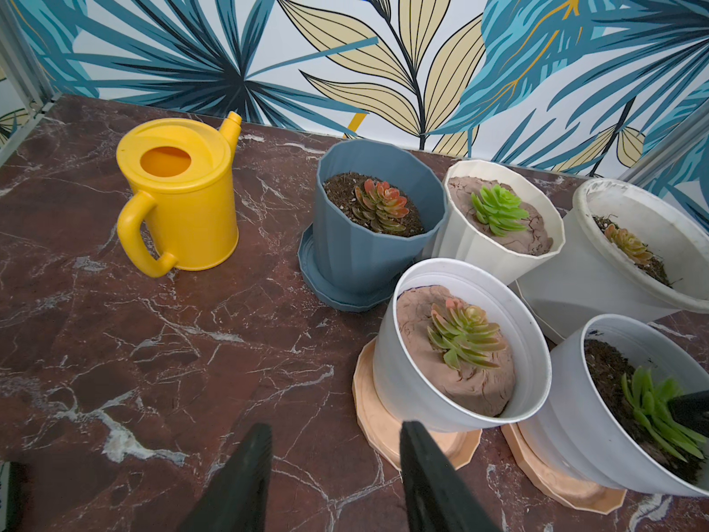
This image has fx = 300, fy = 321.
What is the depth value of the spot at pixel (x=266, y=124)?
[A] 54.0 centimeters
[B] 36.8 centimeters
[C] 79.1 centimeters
A
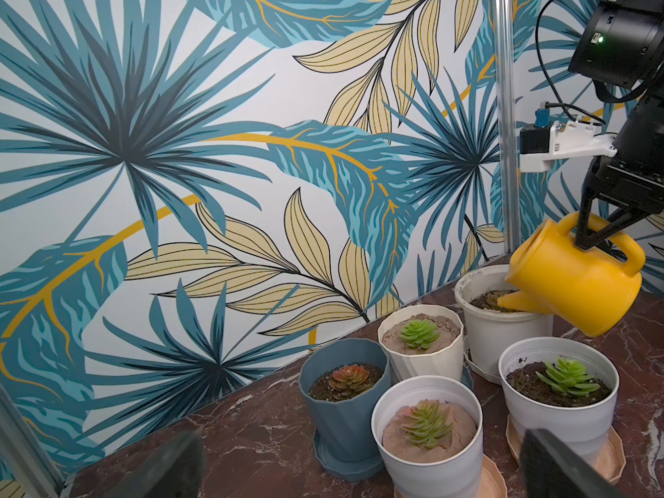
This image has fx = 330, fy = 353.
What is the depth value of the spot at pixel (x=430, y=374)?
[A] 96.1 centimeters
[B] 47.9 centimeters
B
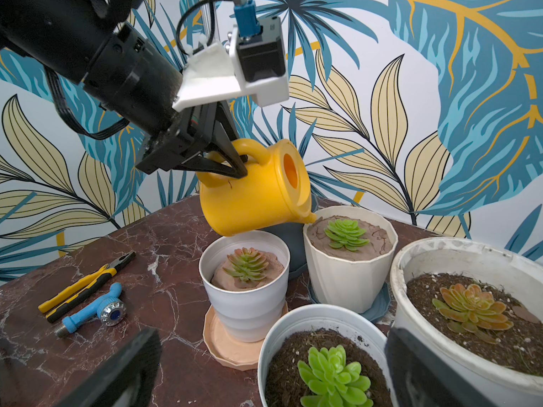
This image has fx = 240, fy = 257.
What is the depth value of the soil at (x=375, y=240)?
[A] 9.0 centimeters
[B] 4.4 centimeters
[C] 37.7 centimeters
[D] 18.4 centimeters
C
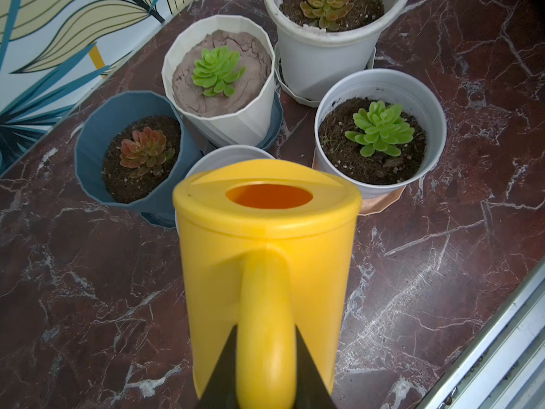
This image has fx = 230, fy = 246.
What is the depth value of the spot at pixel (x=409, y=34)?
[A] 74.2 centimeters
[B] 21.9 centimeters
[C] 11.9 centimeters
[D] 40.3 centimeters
D
